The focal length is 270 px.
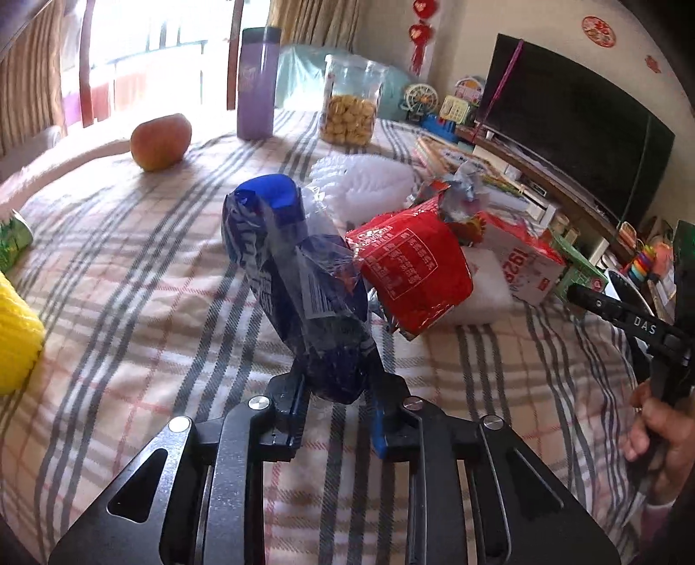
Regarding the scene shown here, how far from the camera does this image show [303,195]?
0.331ft

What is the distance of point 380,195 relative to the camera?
197 mm

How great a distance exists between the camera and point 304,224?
0.096m

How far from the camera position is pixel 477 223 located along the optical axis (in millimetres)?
176

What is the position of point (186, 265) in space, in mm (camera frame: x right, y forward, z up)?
(-103, 166, 14)

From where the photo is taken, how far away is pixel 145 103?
82.50 inches

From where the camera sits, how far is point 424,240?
111 mm

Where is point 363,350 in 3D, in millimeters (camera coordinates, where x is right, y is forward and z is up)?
(11, 101, -25)

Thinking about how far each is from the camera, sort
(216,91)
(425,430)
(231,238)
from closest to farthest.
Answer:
(425,430) → (231,238) → (216,91)

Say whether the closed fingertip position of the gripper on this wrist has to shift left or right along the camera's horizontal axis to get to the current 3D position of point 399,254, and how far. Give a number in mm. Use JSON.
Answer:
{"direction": "right", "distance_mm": 28}

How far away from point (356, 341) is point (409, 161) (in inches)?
14.88

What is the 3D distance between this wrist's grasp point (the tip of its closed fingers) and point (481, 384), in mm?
94

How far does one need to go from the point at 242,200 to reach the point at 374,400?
3.34 inches

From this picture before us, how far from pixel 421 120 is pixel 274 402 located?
6.654 ft

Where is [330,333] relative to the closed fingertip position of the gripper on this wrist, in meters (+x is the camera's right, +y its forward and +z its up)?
(-0.001, -0.036, 0.018)

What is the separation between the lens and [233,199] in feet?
0.304

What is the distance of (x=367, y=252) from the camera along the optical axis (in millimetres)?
112

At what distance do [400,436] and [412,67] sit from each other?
2376mm

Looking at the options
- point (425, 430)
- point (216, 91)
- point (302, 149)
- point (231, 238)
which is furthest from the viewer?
point (216, 91)

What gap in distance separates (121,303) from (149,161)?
235 mm

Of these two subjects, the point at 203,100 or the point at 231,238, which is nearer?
the point at 231,238

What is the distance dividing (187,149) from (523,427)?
1.634 ft

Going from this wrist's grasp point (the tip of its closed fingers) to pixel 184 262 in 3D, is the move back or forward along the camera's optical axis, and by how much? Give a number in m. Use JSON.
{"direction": "forward", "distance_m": 0.036}

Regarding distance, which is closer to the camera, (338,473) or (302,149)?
(338,473)

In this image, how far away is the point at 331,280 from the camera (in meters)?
0.095

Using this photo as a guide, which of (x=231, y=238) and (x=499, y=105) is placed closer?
(x=231, y=238)

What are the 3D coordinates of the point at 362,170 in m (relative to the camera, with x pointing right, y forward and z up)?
(0.021, 0.192, 0.089)
